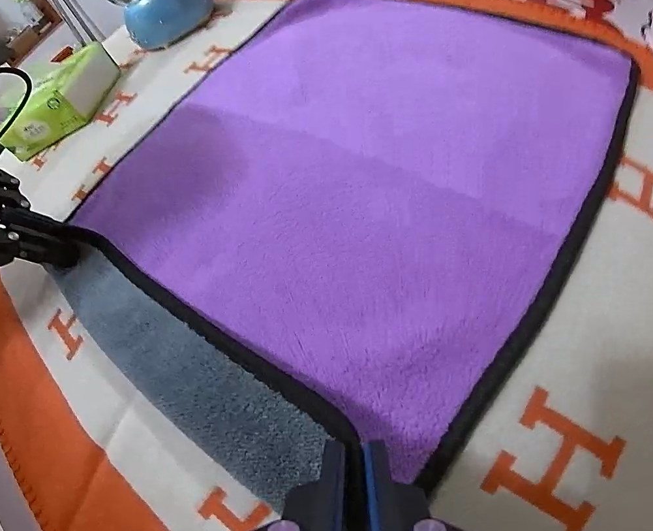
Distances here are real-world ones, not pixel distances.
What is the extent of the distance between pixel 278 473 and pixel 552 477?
101 mm

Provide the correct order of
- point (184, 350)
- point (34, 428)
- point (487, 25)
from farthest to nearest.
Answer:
point (487, 25)
point (34, 428)
point (184, 350)

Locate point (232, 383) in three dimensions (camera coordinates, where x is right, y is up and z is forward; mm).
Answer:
(-37, -44, 146)

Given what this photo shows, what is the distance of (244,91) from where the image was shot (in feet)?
0.88

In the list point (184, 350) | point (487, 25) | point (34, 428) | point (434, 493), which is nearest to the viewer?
point (434, 493)

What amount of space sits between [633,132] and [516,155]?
0.288ft

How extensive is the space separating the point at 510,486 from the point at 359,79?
0.783 ft

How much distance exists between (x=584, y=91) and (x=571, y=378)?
0.18 metres

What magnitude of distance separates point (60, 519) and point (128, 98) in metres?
0.36

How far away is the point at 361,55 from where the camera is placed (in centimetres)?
25.4

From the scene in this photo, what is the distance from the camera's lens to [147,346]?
0.18 m

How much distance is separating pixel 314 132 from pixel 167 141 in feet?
0.38

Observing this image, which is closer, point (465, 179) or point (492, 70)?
point (465, 179)

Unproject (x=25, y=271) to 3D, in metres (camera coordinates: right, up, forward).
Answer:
(-0.250, 0.010, 0.265)

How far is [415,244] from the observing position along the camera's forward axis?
0.563 ft

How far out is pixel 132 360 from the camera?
0.581 ft

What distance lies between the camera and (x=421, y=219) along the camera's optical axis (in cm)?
17.7

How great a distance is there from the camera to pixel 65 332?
0.21 meters

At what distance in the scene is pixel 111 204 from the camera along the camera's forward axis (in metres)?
0.25

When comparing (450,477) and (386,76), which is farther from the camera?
(386,76)

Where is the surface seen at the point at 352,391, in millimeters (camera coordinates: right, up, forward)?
(10, -48, 148)

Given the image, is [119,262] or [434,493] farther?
[119,262]

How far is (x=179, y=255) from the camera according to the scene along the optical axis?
20.7 cm
